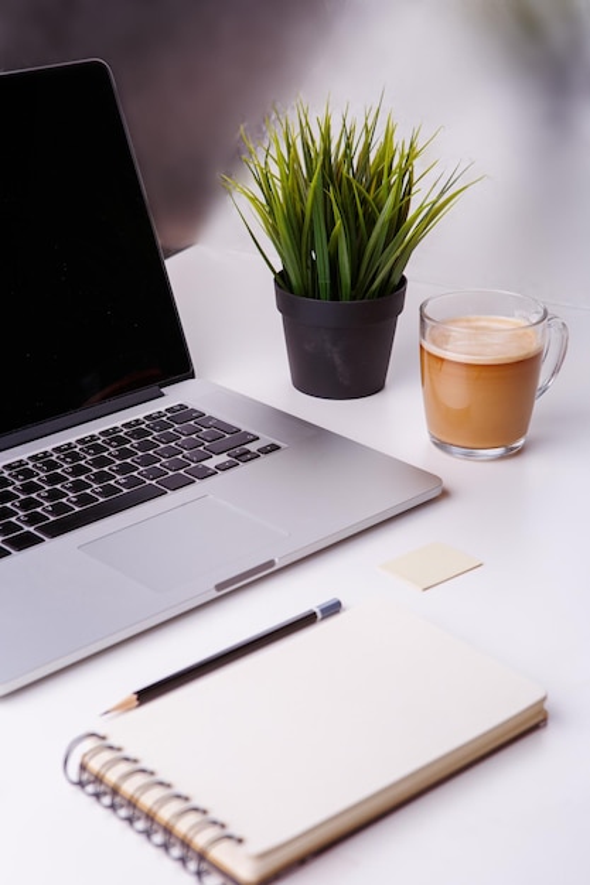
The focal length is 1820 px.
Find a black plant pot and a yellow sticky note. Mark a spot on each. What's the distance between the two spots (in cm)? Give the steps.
Black plant pot: at (340, 342), depth ≈ 124.8 cm
Yellow sticky note: at (430, 564), depth ≈ 104.8 cm
Gap across the image ≈ 14.7 cm
Depth gap = 124.8 − 104.8 = 20.0 cm
Total distance = √(gap across the image² + depth gap²) = √(14.7² + 20.0²) = 24.8 cm
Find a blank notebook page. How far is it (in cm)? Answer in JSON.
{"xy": [320, 720], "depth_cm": 89.4}
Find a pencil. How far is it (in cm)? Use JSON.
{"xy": [227, 656], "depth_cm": 94.8}
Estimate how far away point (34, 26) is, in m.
1.45
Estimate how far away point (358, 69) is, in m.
1.50
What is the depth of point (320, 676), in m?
0.92
